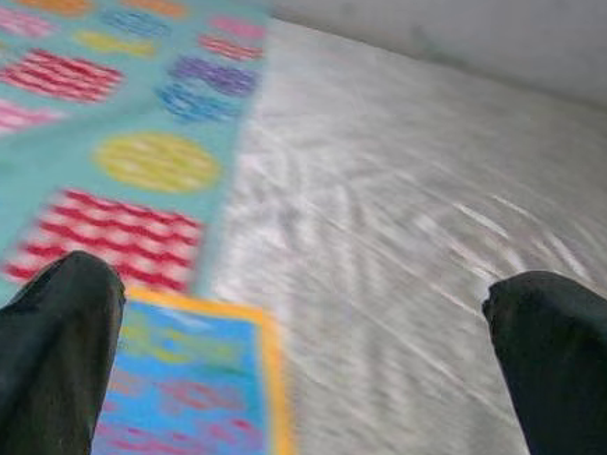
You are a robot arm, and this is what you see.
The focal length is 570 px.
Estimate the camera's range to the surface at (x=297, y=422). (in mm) Somewhere near 381 mm.
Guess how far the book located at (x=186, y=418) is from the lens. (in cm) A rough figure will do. Roughly 34 cm from the viewpoint.
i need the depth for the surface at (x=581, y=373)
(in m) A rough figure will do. Estimated at 0.08 m.
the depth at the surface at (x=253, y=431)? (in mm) 348 mm.
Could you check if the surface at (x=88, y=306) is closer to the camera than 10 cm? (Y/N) Y.
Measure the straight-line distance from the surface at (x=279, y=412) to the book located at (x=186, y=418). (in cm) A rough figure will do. My estimate is 6 cm.
